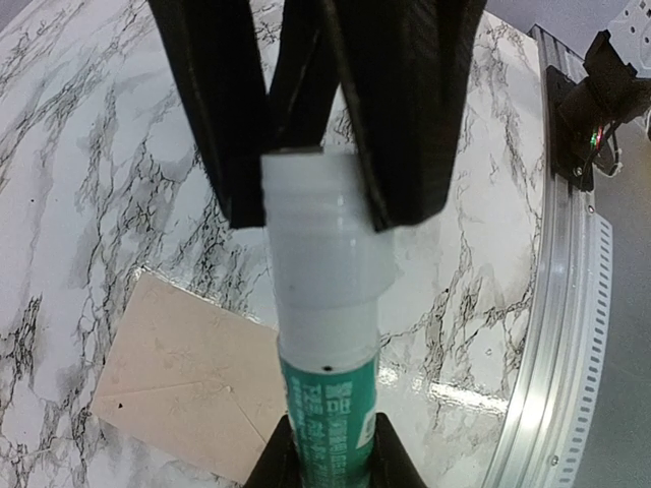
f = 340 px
[request] I want to know how far the spot at pixel column 514, row 426 is from the spot at pixel column 544, row 282. Answer in mm. Tell me briefly.
[reply] My estimate is 135 mm.
[request] The spot at pixel column 544, row 282 is how far from the camera? Answer in mm. Tell me briefly.
[reply] Somewhere near 280 mm.
[request] Find the distance between the spot at pixel column 530, row 163 and the spot at pixel column 174, row 89. Answer in mm. Tell me briefly.
[reply] It comes to 356 mm.
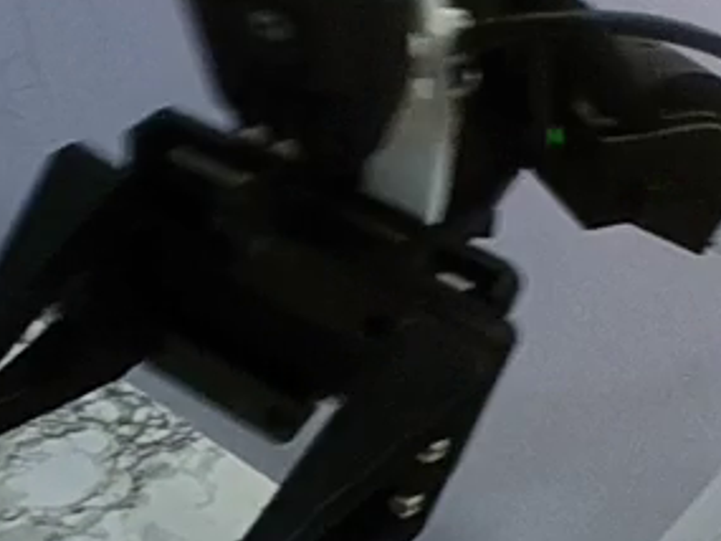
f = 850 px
[request] I want to know how far the spot at pixel column 89, row 39 is from the spot at pixel column 676, row 332. Answer in mm. Tell me briefly.
[reply] My estimate is 546 mm.
[request] The spot at pixel column 302, row 13 is how far from the camera? Answer in mm. Tell me briefly.
[reply] Somewhere near 133 mm.
[request] Find the distance between the spot at pixel column 130, row 461 and the spot at pixel column 365, row 511. Answer in mm. Tell me briefly.
[reply] It comes to 468 mm.
